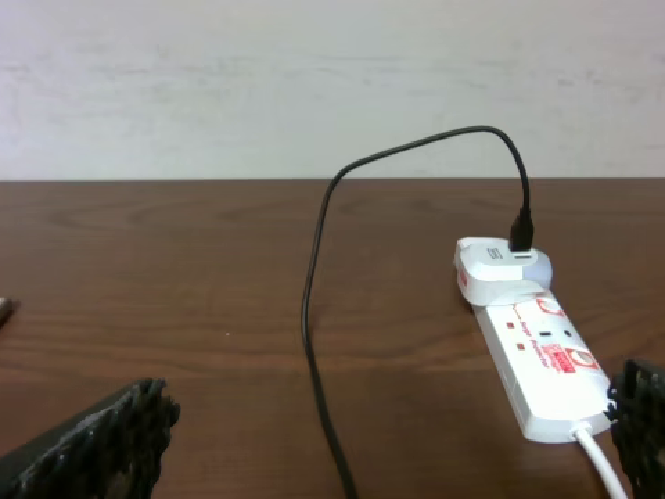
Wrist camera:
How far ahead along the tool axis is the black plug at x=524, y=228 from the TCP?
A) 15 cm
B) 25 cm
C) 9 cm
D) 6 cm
B) 25 cm
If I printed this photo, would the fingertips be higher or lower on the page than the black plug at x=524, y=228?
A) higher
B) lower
B) lower
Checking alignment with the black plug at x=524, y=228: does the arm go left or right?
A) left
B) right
B) right
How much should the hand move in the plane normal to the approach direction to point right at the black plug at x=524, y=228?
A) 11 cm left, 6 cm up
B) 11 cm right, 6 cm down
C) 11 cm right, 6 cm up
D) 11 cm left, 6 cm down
B) 11 cm right, 6 cm down
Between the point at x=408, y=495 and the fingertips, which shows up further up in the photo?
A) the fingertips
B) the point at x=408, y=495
A) the fingertips
